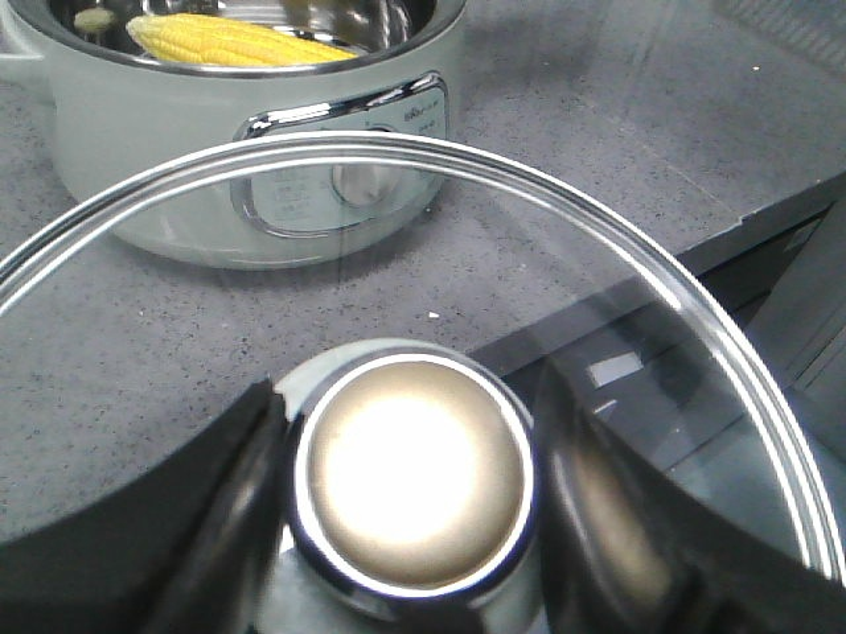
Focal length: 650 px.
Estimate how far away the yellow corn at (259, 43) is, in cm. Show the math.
Real size: about 13.9 cm
Endpoints: (130, 33), (348, 51)
Apparent size = sqrt((348 - 130)^2 + (51 - 33)^2) = 219 px
Distance from the camera = focal length * real size / apparent size = 650 * 13.9 / 219 = 41.3 cm
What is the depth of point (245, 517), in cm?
9.2
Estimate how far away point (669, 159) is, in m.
0.498
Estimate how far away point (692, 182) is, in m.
0.480
